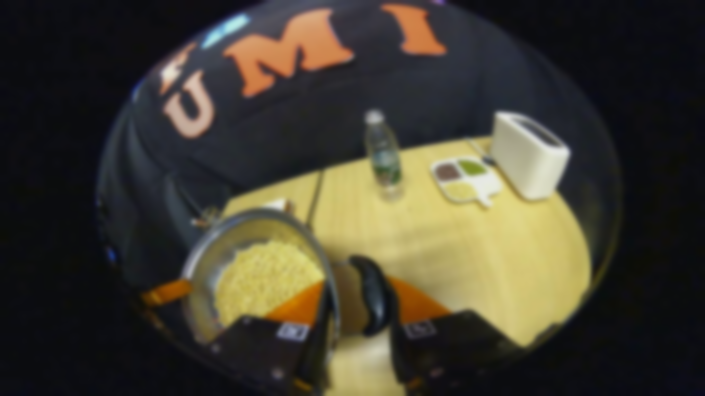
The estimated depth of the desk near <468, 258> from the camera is 242 millimetres.
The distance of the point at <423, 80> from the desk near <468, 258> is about 550 millimetres.
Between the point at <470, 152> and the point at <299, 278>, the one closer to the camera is the point at <299, 278>.
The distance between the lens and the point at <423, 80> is 380 millimetres.
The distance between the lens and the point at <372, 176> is 490 millimetres.
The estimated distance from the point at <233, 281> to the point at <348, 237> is 242 millimetres.
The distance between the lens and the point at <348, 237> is 356 millimetres.
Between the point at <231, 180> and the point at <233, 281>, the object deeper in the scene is the point at <231, 180>.
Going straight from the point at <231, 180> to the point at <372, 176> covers 616 millimetres.
